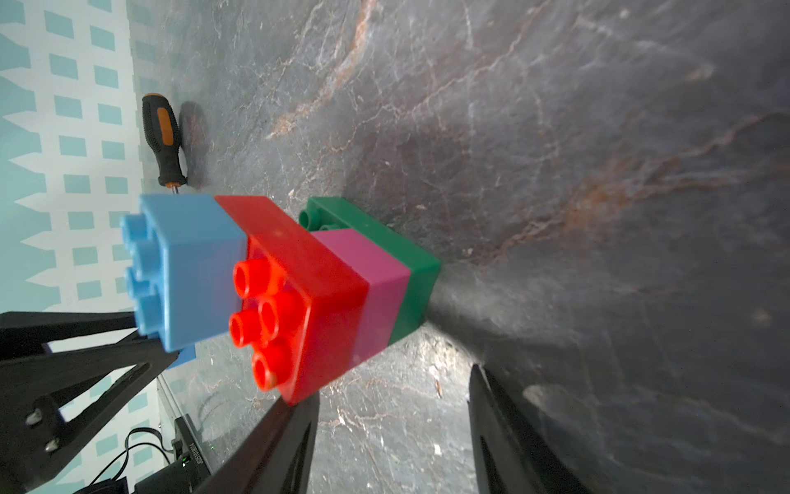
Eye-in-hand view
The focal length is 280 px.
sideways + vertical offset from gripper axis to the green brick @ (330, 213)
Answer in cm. 3.0 left, 4.5 up
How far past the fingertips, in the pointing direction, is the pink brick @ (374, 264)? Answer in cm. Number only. 1.3
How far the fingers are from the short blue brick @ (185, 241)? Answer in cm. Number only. 8.0
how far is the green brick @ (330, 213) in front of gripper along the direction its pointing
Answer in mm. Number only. 46
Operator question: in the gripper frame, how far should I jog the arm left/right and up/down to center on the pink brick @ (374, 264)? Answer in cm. 1.0 left, 4.2 up
